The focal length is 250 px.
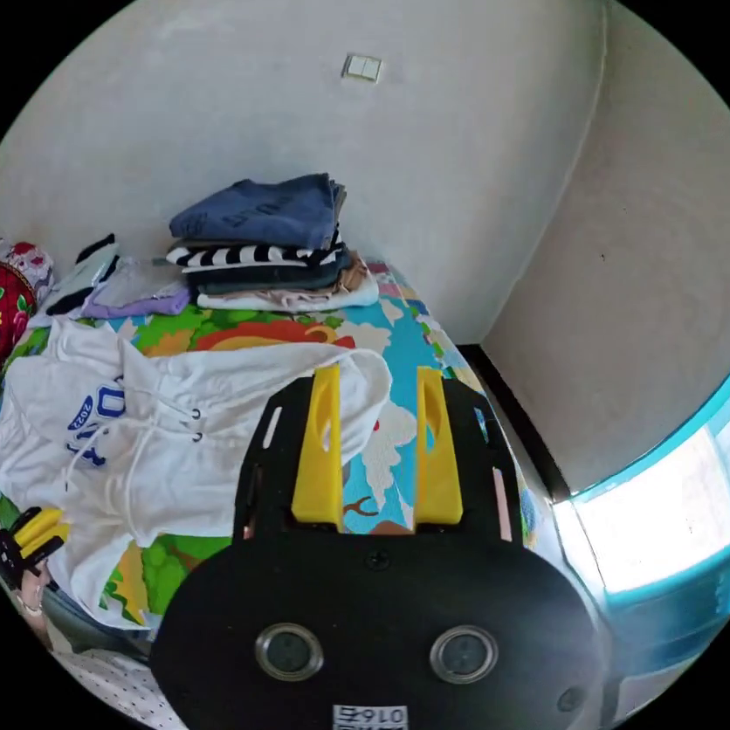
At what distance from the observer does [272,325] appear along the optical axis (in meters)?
0.56

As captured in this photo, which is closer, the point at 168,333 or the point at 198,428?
the point at 198,428

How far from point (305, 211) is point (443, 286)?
845 millimetres

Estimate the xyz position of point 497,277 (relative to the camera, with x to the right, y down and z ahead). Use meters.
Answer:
(0.730, -0.493, 1.203)

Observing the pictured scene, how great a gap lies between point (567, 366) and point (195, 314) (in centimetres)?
157.9

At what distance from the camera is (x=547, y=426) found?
116.0 centimetres

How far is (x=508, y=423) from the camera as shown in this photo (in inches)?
54.68

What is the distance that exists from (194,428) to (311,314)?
389 mm

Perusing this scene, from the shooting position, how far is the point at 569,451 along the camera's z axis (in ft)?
3.34

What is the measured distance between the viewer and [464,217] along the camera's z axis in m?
0.91

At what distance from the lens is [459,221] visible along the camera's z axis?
920 mm

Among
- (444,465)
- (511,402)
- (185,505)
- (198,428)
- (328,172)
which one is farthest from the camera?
(511,402)

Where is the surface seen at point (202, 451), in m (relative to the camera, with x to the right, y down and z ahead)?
(-0.243, 0.125, 0.309)

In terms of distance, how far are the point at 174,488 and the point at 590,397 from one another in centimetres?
153.5

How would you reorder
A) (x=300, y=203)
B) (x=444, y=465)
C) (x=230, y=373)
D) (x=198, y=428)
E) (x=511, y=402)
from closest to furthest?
(x=444, y=465), (x=198, y=428), (x=230, y=373), (x=300, y=203), (x=511, y=402)

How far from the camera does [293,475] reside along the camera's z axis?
6.8 cm

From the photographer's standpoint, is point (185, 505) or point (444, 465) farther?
point (185, 505)

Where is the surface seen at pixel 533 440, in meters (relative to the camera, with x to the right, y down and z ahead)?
(1.025, 0.458, 1.244)

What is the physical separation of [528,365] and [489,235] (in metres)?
0.78

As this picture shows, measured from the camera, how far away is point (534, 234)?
1.03 m

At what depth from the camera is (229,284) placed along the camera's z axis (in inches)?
21.58

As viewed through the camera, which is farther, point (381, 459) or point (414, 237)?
point (414, 237)

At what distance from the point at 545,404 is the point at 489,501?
1.51m
